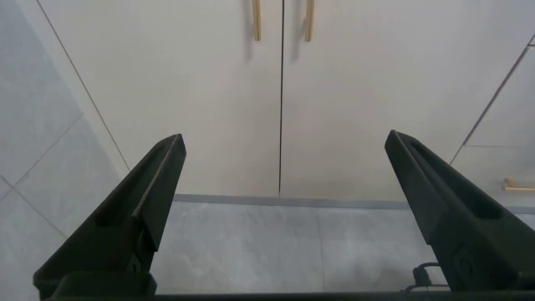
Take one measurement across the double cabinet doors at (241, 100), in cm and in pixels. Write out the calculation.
Physical span ≈ 75.6 cm
Endpoints: (93, 100), (490, 100)
Span in pixels = 490 - 93 = 397 px
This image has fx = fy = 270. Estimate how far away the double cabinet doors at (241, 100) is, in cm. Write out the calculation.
Distance = focal length × physical span / span in pixels = 270 × 75.6 / 397 = 51.4 cm
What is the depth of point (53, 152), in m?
0.505
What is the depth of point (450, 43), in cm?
42.9
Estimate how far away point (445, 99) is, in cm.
50.3
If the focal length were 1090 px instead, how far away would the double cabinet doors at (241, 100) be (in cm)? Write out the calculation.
Distance = focal length × physical span / span in pixels = 1090 × 75.6 / 397 = 207.6 cm
